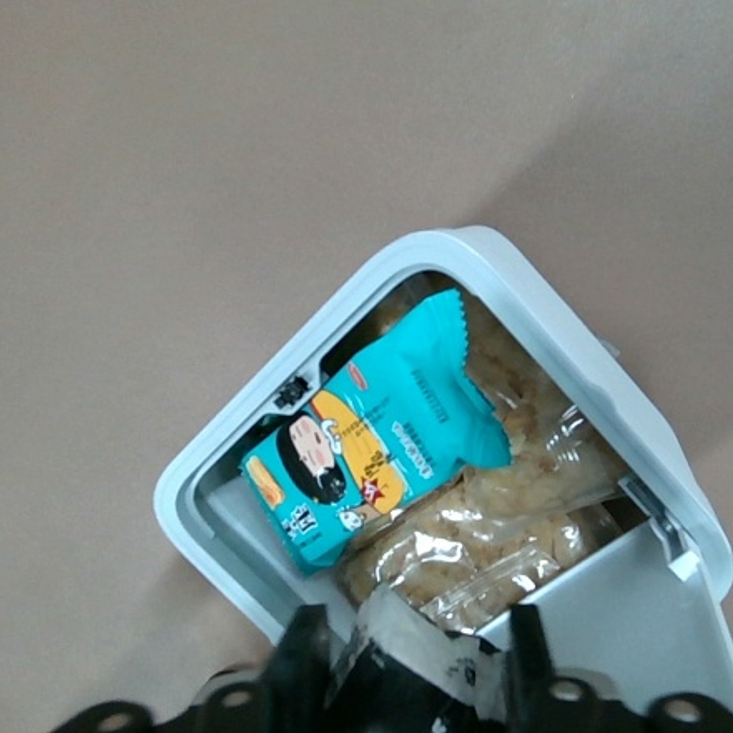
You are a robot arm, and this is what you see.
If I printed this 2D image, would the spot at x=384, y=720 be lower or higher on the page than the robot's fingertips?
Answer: Lower
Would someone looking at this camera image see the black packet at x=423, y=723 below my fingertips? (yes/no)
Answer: Yes
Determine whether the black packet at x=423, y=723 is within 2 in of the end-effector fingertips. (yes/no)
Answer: Yes
